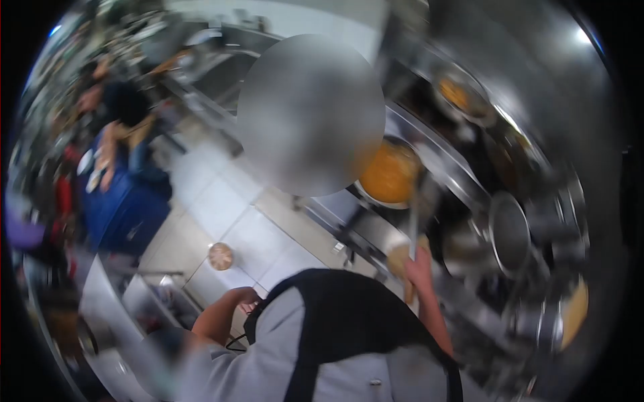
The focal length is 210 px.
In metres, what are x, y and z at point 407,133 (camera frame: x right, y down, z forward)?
(0.384, -0.299, 0.839)

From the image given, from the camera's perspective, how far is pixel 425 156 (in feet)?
2.733

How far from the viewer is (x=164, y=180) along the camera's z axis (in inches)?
56.44

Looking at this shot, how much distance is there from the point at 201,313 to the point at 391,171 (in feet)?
2.467

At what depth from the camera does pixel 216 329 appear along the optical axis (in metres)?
0.346

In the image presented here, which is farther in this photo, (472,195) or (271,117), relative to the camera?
(271,117)

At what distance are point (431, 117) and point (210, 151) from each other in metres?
1.614

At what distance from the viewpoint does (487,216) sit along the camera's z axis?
0.485 metres

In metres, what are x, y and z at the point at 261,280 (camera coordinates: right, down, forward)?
(-0.400, 0.547, 1.268)

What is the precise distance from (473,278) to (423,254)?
15.99 inches

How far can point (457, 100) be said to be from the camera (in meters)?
0.661

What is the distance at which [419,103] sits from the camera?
30.45 inches

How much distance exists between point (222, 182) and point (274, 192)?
1.560 feet

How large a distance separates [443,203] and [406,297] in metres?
0.479

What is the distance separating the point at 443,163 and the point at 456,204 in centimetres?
19.2

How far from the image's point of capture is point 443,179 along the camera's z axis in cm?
79.3

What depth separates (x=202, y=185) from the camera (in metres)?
1.506

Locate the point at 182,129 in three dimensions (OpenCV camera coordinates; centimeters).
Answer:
(-125.0, -63.6, 147.6)

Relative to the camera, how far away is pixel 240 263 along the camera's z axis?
129.1 cm
